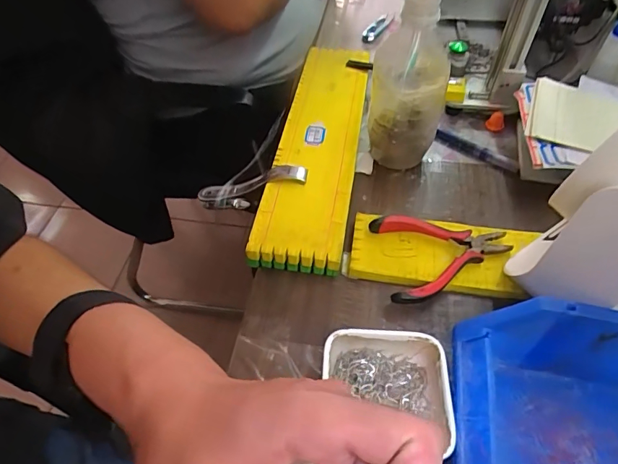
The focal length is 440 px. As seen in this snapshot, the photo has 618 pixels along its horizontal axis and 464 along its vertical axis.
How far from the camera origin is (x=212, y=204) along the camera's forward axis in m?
0.468

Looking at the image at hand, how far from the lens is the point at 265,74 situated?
71.8 cm

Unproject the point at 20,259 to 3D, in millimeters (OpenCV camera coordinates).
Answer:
(-190, 18, 287)

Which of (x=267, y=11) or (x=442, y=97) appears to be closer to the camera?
(x=442, y=97)

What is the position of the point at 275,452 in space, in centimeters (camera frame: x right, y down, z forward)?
(-1.1, 7.4, 14.6)

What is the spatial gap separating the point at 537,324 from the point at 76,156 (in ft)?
2.502

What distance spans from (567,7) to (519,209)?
243 millimetres

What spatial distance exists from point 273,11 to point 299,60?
79mm

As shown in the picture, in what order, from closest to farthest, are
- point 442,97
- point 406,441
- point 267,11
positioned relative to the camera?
point 406,441 < point 442,97 < point 267,11

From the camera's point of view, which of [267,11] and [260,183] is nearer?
[260,183]

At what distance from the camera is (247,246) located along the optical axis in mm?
370

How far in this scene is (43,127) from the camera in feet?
2.421

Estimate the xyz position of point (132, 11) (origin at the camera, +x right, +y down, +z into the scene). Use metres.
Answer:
(-0.260, -0.324, 0.648)

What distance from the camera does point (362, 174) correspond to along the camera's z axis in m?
0.465

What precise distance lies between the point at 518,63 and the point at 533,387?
32.3cm

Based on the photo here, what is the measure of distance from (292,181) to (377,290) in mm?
130

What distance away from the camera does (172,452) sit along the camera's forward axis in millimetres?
161

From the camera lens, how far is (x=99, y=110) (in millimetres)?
723

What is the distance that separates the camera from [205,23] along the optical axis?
65.8cm

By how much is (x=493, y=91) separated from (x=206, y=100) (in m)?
0.403

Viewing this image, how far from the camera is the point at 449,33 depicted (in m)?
0.629

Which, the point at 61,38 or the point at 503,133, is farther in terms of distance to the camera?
the point at 61,38

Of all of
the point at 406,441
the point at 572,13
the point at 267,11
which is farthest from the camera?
the point at 267,11
